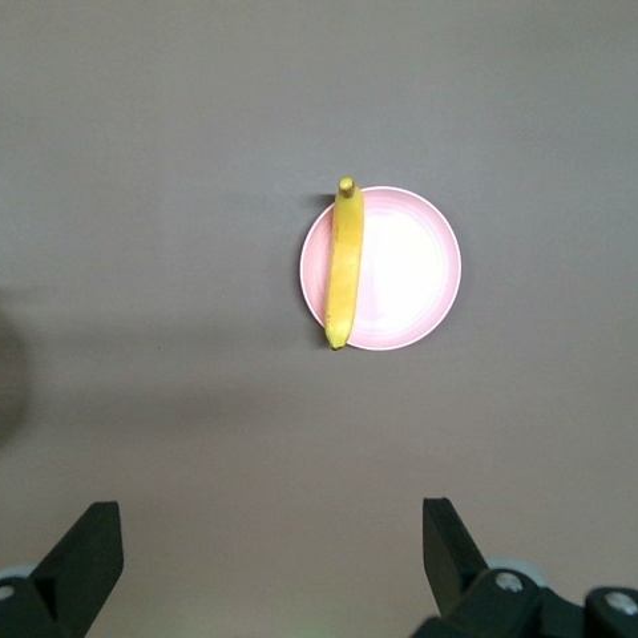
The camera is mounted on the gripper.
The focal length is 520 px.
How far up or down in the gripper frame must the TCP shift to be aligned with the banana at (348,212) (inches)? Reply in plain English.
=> Shift 5.2 inches up to line up.
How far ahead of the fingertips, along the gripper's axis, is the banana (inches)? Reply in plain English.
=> Approximately 16.6 inches.
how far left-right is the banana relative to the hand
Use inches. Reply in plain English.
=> About 2.4 inches right.
